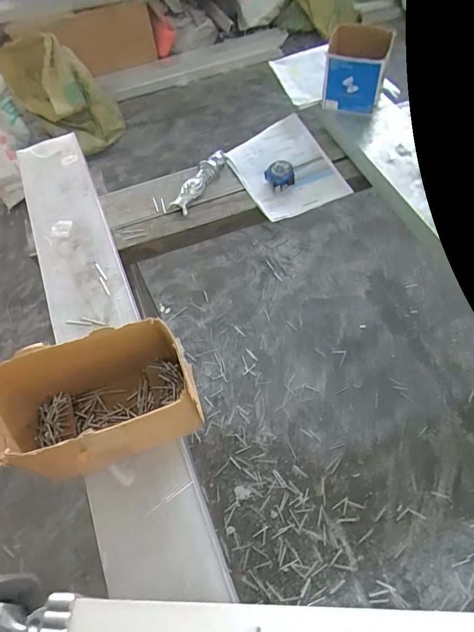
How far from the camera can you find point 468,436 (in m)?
1.206

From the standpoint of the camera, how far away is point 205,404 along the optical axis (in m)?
1.324

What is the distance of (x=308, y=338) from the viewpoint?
1413 millimetres

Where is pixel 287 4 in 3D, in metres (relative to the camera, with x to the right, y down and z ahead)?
(0.271, -1.688, 2.262)

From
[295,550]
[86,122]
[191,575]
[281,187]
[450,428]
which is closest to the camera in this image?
[191,575]

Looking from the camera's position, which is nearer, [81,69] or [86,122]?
[81,69]

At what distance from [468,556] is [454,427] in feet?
1.085

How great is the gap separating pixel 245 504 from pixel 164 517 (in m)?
0.641

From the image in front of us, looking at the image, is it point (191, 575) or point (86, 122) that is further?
point (86, 122)

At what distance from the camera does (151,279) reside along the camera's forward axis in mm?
1552

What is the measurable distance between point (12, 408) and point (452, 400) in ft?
3.865

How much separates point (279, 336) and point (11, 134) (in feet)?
5.077

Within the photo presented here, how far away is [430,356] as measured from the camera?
1350 mm

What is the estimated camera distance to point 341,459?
120.5 cm

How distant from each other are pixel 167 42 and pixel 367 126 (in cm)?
186.3

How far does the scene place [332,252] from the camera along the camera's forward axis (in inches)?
62.20

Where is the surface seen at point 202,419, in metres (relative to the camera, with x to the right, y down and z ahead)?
(-0.051, 0.152, 0.614)

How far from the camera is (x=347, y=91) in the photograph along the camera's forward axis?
953 mm

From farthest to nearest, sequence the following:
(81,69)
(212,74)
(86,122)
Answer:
1. (212,74)
2. (86,122)
3. (81,69)

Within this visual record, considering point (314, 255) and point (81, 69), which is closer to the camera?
point (314, 255)

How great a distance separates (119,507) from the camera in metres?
0.590

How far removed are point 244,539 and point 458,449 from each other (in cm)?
65.1

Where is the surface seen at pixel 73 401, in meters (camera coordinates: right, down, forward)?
(-0.259, 0.135, 0.664)
